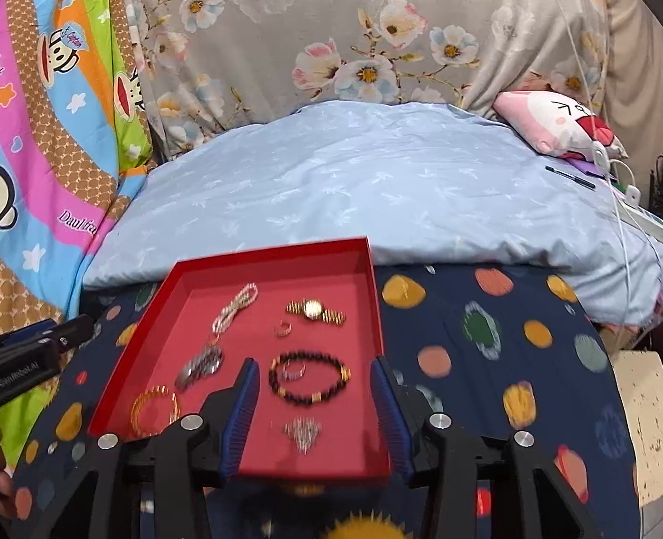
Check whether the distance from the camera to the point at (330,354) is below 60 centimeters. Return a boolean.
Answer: true
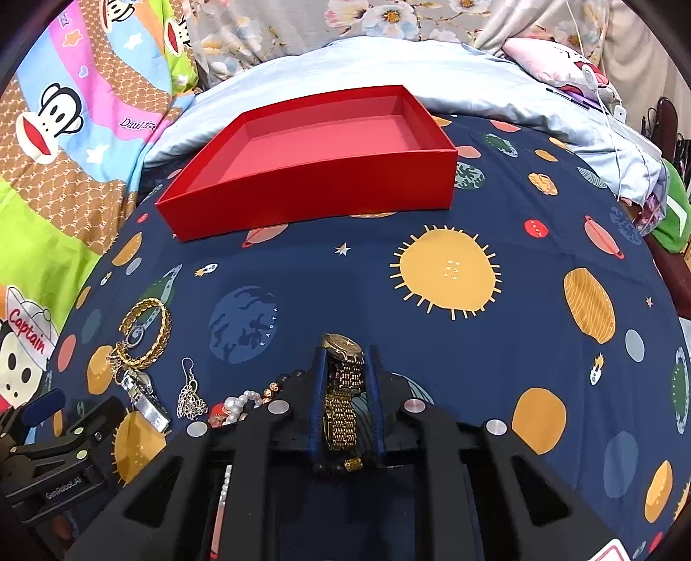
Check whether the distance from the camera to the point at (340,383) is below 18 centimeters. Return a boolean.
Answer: true
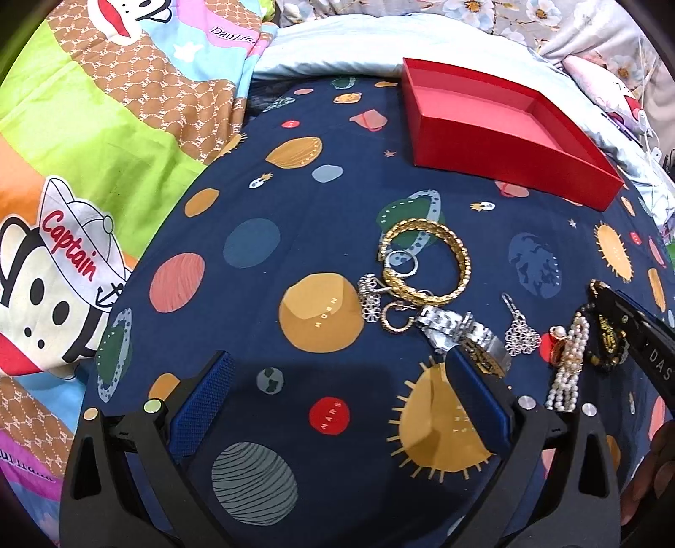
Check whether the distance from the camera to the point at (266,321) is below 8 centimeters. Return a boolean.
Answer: false
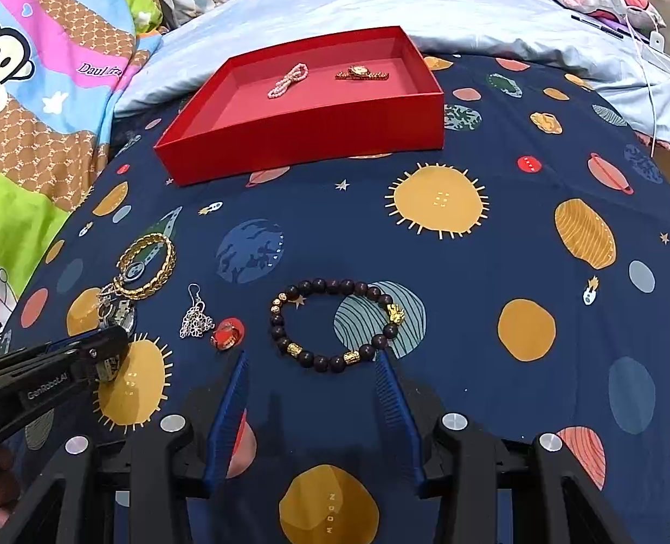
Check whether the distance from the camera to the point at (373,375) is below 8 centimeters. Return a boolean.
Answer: false
